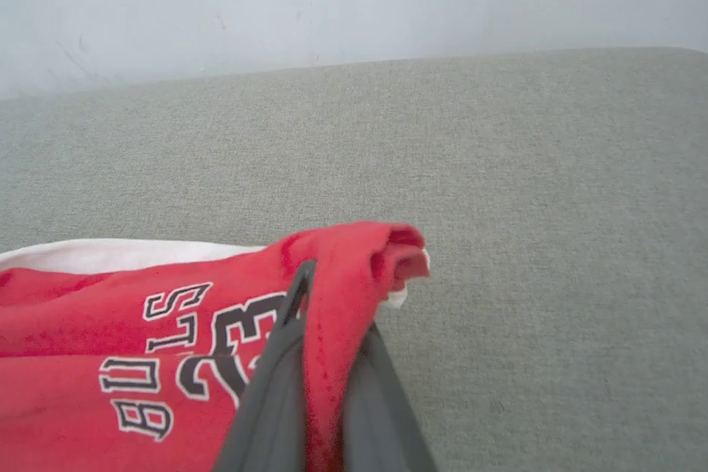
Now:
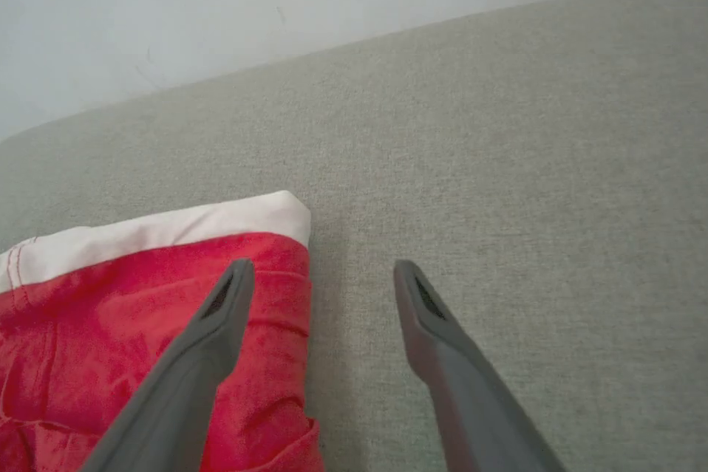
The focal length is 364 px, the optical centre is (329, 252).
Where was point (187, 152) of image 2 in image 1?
[118, 180]
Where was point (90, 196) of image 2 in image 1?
[18, 217]
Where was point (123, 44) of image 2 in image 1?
[52, 32]
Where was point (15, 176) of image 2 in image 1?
out of view
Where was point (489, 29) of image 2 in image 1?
[403, 89]
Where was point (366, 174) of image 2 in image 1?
[280, 232]
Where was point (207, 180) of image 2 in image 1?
[136, 217]
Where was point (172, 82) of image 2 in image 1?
[106, 74]
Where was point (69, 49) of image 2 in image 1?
out of view
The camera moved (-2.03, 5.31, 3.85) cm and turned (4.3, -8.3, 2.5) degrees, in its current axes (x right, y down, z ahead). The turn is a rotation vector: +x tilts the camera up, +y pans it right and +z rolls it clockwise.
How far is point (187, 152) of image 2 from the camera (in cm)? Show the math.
In image 1: (118, 180)
Lens distortion: small
Corrected for the turn = (118, 180) rotated by (-4.3, 8.3, -2.5) degrees = (183, 219)
Parallax in y = 219 − 152 = 67 px
Pixels from centre = 219 − 252 = -33 px
Depth = (focal length × move down − pixels from centre × move ahead) ÷ parallax = (364 × 5.31 − (-33) × 3.85) ÷ 67 = (1932.84 − (-127.05)) ÷ 67 = 2059.89 ÷ 67 = 30.7 cm
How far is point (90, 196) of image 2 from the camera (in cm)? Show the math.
In image 1: (18, 217)
Lens distortion: too large to triangulate
Depth by eye ≈ 30.7 cm
